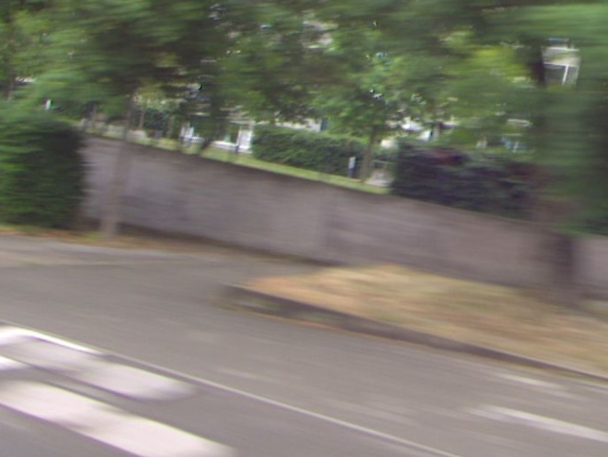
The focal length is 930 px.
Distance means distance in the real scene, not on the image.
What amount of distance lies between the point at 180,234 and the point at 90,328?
8.78 m

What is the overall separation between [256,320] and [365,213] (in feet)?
19.3

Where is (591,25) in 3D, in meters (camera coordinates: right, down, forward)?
(2.24, -1.52, 7.01)

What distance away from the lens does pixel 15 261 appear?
11.4m

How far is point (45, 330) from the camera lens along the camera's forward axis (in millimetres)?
7551

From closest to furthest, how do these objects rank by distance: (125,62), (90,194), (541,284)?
(541,284) → (125,62) → (90,194)

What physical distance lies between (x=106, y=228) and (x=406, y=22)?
7202 mm

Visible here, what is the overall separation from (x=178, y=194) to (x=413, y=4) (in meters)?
7.79

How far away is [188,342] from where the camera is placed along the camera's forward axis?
25.4ft

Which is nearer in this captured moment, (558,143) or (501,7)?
(558,143)

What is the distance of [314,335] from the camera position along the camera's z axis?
863 centimetres

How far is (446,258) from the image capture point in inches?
562

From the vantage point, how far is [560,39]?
26.3 feet

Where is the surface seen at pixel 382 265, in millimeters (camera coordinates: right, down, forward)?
(1136, 517, 13206)

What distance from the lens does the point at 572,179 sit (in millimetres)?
9573

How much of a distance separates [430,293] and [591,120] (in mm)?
3065

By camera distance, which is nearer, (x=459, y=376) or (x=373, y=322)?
(x=459, y=376)

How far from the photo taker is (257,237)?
51.8 ft

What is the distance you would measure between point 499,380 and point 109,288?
4.36m

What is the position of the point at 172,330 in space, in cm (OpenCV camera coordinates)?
(-110, 83, 813)

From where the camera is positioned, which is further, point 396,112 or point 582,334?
point 396,112

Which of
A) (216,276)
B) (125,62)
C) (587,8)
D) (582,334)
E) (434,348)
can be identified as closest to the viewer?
(587,8)

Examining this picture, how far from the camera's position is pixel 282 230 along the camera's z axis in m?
15.5
